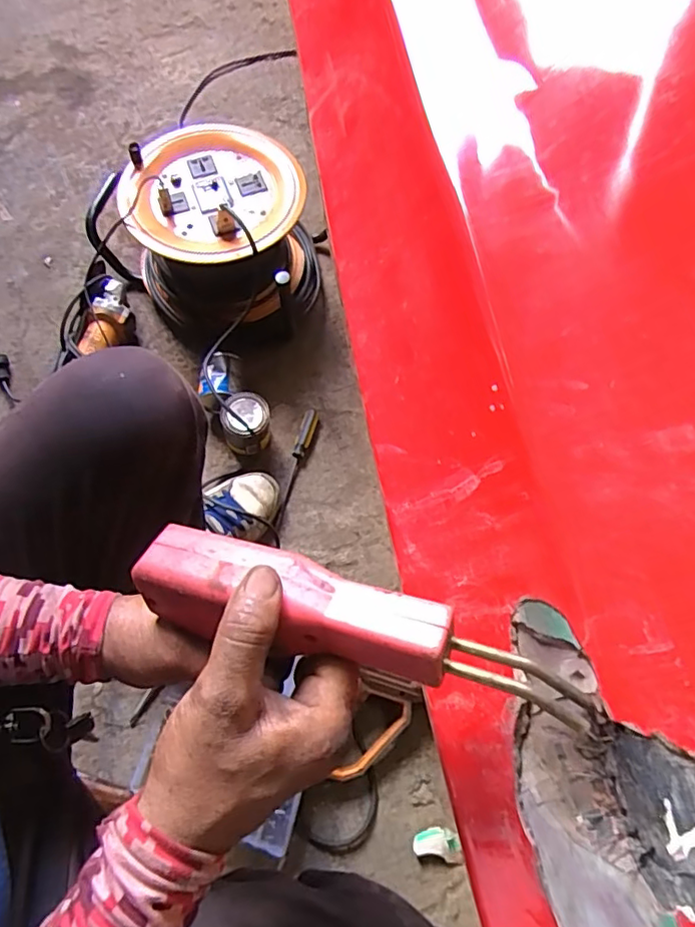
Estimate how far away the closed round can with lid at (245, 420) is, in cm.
86.2
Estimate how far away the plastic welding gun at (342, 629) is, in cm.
27.4
